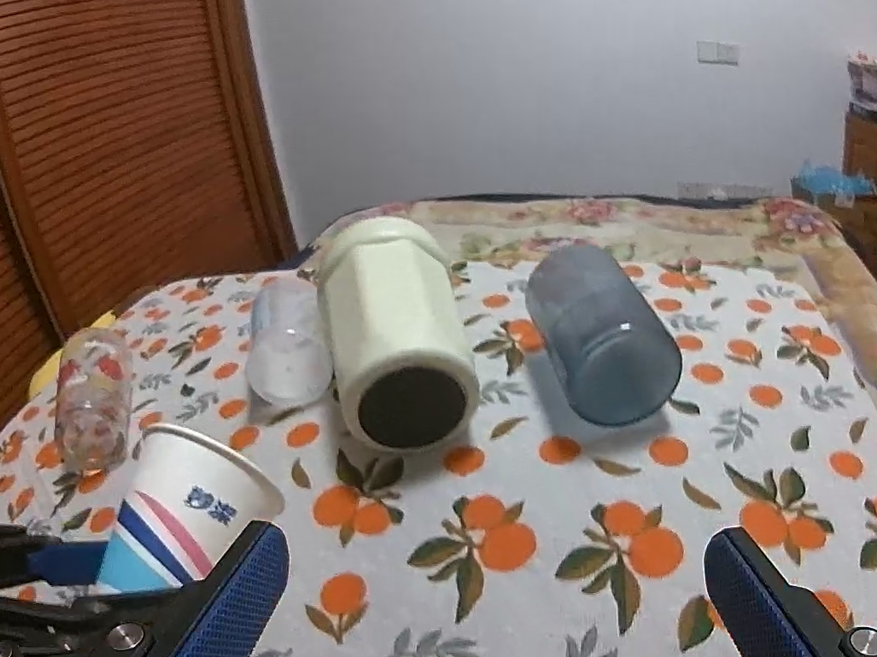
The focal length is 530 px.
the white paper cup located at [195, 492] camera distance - 16.2 cm
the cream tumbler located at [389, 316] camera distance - 24.7 cm
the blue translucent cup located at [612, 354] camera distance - 24.2 cm
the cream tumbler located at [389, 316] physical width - 6.6 cm
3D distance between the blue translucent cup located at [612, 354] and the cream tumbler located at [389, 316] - 10.7 cm
